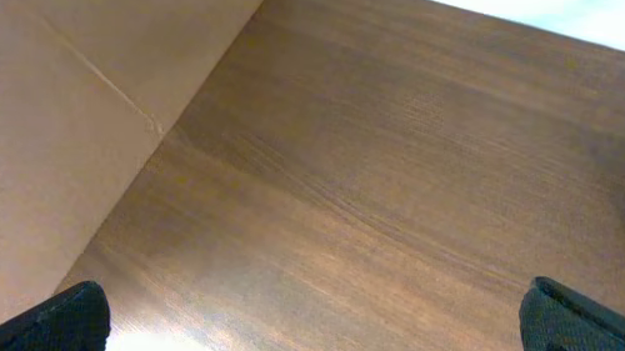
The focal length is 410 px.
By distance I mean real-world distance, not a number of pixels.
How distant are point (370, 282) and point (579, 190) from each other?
0.306 m

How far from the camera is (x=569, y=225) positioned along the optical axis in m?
0.517

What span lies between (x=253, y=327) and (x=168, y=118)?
37.4 cm

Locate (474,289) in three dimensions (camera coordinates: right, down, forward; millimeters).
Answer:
(206, 144, 513)

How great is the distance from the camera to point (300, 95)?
2.236 ft

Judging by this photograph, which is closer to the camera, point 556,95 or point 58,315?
point 58,315

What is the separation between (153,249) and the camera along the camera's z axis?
2.060 ft

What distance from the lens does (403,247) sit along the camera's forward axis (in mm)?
551

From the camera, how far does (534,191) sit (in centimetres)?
54.3

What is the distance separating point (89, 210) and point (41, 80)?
0.218 meters

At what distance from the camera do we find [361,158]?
614 millimetres

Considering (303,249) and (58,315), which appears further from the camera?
(303,249)

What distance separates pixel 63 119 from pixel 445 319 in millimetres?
555

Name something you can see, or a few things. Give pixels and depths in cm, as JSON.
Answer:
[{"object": "brown panel", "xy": [36, 121], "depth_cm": 50.8}]

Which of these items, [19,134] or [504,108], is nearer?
[19,134]

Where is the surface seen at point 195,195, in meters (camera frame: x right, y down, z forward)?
(-0.184, 0.031, 0.648)

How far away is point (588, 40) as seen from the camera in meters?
0.606

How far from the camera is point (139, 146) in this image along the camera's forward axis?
0.665 meters
